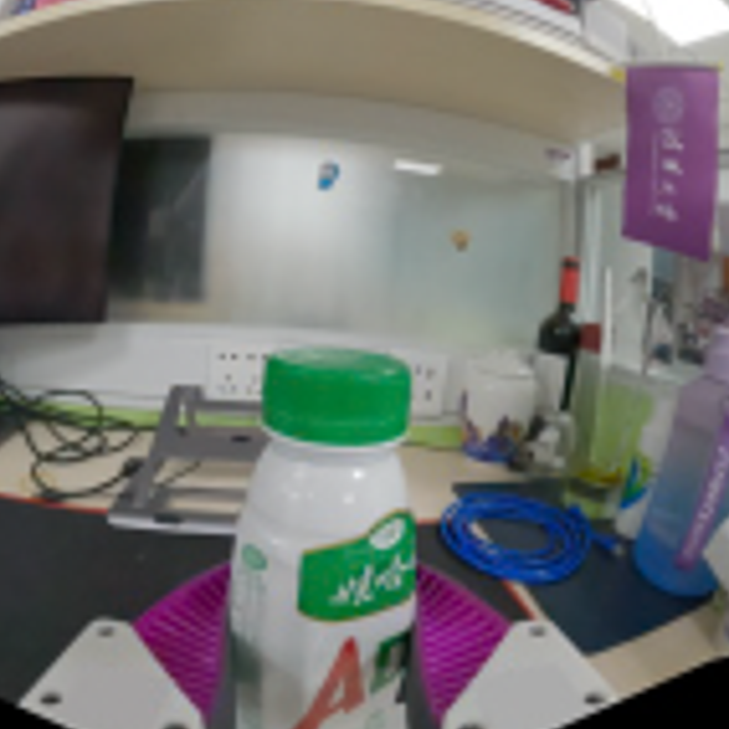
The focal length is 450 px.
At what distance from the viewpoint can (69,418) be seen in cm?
51.3

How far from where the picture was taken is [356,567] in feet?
0.30

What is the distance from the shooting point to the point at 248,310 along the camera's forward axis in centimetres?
57.8

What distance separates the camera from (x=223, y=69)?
434 millimetres

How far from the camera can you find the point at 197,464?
476 millimetres

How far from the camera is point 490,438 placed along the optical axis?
1.781ft

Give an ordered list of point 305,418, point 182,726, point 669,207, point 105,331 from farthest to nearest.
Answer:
point 105,331 → point 669,207 → point 305,418 → point 182,726

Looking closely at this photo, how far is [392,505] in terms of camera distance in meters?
0.10

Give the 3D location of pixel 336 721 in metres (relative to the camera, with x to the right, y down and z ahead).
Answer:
(-0.005, 0.097, 0.093)

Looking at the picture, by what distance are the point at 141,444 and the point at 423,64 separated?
1.865ft

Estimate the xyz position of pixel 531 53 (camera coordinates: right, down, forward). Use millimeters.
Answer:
(179, -313, 345)

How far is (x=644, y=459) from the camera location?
1.262 ft

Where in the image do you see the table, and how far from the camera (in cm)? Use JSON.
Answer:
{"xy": [48, 582], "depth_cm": 23.5}

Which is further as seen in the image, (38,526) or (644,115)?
(644,115)

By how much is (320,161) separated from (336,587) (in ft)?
1.86

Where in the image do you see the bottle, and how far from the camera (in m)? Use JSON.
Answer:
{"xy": [325, 572], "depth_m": 0.090}

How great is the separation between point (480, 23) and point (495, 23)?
19 millimetres

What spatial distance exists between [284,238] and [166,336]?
20.1 centimetres

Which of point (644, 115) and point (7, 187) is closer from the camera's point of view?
point (644, 115)
